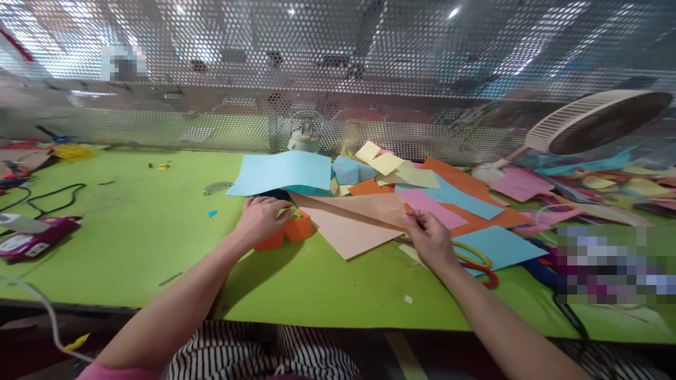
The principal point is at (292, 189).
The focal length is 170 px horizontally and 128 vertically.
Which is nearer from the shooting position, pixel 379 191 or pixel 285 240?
pixel 285 240

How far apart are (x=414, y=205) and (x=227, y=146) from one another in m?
0.724

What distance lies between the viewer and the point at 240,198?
1.479 feet

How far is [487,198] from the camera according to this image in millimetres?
485

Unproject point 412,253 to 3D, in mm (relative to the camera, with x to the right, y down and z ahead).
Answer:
(242, 173, 338)

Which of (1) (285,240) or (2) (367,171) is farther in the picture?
(2) (367,171)

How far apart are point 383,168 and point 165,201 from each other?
0.582m

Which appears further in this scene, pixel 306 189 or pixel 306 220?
pixel 306 189

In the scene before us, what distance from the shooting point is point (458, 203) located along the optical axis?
45.7 centimetres

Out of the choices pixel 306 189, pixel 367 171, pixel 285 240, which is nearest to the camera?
pixel 285 240

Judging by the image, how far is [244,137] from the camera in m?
0.812

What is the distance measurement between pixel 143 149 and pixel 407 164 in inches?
38.14

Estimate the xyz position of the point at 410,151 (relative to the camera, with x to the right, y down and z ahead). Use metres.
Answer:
(0.533, -0.224, 0.754)

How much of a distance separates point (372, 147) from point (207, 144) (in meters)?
0.645

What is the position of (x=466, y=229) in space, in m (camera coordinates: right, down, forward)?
(0.404, 0.125, 0.389)

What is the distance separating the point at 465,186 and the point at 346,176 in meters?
0.376

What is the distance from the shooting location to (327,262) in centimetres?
31.5

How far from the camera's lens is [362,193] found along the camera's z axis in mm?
467

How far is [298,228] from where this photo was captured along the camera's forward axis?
34.2 cm

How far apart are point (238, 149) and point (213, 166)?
0.536 ft

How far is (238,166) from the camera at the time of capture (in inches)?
22.76

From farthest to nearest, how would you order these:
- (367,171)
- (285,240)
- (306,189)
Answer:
(367,171) > (306,189) > (285,240)

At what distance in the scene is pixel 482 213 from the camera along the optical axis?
432 millimetres
